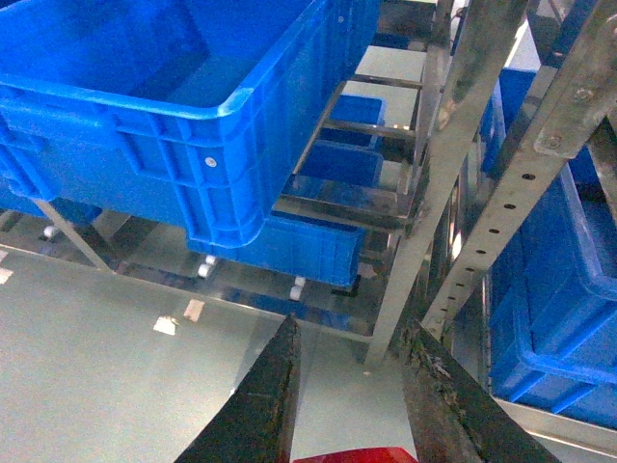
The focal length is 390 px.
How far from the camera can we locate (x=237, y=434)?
0.206 ft

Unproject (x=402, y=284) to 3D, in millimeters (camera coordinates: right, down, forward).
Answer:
(137, 66, 597)

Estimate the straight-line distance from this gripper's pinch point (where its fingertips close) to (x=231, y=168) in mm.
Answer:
262

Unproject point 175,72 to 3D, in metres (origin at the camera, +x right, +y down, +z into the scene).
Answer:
(-0.239, -0.293, 0.663)

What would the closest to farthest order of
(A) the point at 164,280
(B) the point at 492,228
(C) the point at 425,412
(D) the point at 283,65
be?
(C) the point at 425,412 → (D) the point at 283,65 → (B) the point at 492,228 → (A) the point at 164,280

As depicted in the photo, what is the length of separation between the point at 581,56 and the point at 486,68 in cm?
7.4

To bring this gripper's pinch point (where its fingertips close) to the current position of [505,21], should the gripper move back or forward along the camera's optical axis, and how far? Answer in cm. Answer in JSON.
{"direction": "forward", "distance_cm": 17.4}

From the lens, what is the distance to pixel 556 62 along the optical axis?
32.1 centimetres

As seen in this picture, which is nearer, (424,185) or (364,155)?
(424,185)

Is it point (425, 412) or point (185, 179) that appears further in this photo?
point (185, 179)

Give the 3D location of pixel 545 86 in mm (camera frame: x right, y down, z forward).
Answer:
(204, -138, 337)

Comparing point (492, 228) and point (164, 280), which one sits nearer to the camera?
point (492, 228)

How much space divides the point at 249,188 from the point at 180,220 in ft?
0.296

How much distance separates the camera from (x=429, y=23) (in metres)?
0.941

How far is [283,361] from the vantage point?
8.0 cm

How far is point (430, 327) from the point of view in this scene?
75.8cm

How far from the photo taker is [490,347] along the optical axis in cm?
69.6

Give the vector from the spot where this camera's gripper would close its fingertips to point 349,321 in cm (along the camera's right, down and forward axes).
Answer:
(6.7, 14.9, 72.6)

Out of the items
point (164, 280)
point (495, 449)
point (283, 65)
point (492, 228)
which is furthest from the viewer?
point (164, 280)

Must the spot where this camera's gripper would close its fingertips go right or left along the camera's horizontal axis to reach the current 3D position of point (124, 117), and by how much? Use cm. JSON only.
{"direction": "left", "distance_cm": 16.2}

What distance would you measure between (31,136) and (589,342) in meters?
0.646

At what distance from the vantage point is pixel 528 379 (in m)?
0.557

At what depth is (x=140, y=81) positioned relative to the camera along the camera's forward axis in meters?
0.634

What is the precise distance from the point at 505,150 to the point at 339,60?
12.88 inches

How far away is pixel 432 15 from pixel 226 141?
86.2 cm

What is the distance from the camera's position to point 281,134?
1.367ft

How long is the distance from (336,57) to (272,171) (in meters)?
0.291
